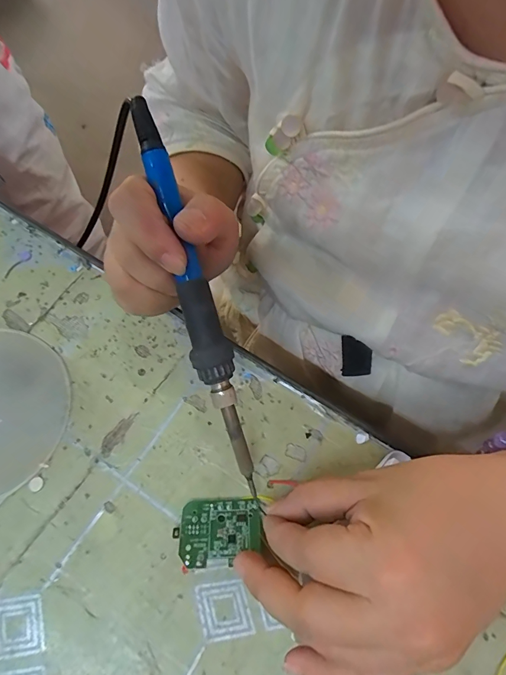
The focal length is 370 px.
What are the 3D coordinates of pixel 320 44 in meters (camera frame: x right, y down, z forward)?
(0.031, -0.136, 0.170)

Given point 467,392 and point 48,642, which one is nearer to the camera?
point 48,642

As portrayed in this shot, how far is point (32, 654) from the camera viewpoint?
178mm

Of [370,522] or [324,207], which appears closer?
[370,522]

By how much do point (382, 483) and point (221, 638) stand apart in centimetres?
11.4

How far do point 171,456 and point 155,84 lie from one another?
0.307 m

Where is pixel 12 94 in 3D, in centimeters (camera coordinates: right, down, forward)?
(-43.0, -43.4, 65.7)

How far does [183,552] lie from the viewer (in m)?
0.189

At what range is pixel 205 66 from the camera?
26.0cm

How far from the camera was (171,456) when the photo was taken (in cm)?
21.9

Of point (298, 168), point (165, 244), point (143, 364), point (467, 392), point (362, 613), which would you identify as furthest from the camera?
point (467, 392)

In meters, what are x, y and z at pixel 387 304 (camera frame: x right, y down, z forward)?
(0.091, -0.023, 0.249)

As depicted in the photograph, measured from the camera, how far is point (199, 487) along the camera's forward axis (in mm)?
213

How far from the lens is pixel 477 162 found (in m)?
0.168

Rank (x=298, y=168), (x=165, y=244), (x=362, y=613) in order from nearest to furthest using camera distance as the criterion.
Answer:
(x=362, y=613) < (x=165, y=244) < (x=298, y=168)

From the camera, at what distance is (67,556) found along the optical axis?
7.70 inches

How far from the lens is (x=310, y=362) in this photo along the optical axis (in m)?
0.327

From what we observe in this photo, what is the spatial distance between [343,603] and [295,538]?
3.0cm

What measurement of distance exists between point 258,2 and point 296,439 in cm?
23.0

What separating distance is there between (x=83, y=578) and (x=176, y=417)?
0.307 feet

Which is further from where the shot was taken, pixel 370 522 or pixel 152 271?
pixel 152 271

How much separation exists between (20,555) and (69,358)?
0.111 metres

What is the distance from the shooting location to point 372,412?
1.058 ft
